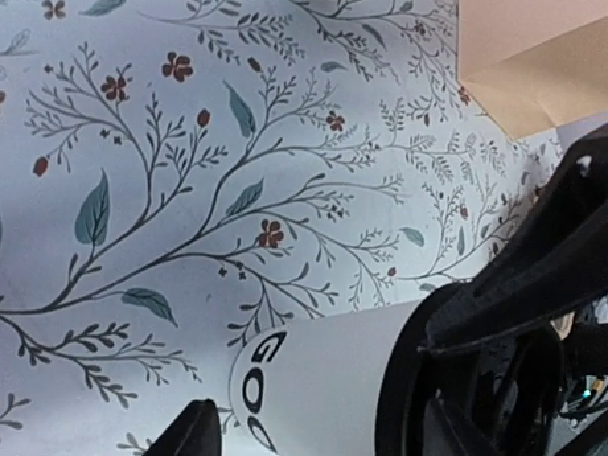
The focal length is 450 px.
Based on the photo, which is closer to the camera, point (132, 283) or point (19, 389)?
point (19, 389)

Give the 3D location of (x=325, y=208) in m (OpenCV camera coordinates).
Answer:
(0.012, -0.011, 0.253)

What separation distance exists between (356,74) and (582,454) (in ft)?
0.842

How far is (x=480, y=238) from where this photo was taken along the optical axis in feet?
1.172

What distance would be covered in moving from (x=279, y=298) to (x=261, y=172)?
64 mm

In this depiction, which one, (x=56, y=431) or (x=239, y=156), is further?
(x=239, y=156)

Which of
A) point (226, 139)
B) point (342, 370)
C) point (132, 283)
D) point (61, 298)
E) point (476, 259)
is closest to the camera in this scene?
point (342, 370)

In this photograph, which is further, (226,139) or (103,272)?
(226,139)

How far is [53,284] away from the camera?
15.7 cm

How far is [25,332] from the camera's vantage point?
0.147 meters

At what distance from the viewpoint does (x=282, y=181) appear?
0.777 feet

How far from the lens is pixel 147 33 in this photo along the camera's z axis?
19.8 centimetres

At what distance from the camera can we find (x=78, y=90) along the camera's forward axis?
17.4cm

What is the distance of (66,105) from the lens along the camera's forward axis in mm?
170

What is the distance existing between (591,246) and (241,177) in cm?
17.0

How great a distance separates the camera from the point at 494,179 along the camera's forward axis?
0.395 metres

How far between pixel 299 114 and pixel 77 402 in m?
0.188

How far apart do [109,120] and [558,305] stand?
0.182m

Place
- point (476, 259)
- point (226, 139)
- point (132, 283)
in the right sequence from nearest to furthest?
1. point (132, 283)
2. point (226, 139)
3. point (476, 259)

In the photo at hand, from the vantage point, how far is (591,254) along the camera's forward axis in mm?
81

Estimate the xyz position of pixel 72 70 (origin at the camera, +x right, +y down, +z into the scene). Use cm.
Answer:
(-10.3, -6.7, 17.2)

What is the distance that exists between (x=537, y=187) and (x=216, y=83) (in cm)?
39.3

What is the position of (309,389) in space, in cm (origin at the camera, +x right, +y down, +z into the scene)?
(0.2, 5.5, 14.7)
